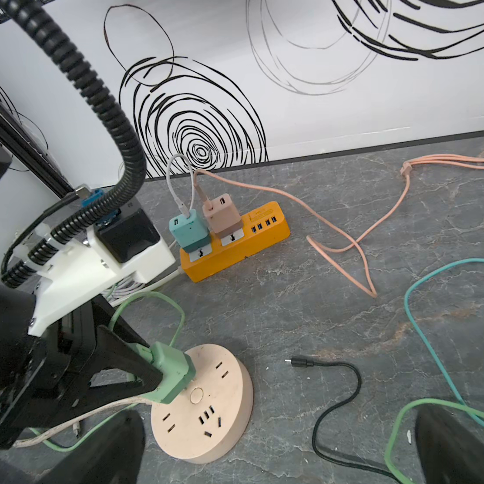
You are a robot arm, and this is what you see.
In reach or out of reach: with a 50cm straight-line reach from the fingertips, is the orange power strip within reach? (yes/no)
yes
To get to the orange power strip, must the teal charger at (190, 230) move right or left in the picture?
right
